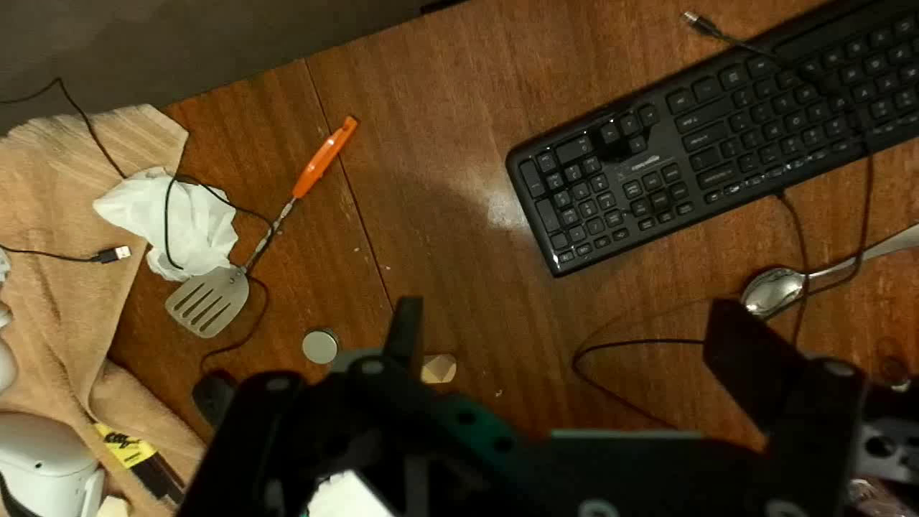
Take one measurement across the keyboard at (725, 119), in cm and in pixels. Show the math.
Physical size ≈ 14.0 cm
Endpoints: (702, 61), (758, 199)
Size in the image = √((758 − 702)² + (199 − 61)²) = 149 px
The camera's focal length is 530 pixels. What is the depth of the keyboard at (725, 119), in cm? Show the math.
Depth = focal length × physical size / size in the image = 530 × 14.0 / 149 = 49.8 cm
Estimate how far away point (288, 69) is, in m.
0.53
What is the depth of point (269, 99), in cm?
53.9
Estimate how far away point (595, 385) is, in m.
0.60
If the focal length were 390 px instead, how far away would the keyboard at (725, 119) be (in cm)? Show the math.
Depth = focal length × physical size / size in the image = 390 × 14.0 / 149 = 36.6 cm
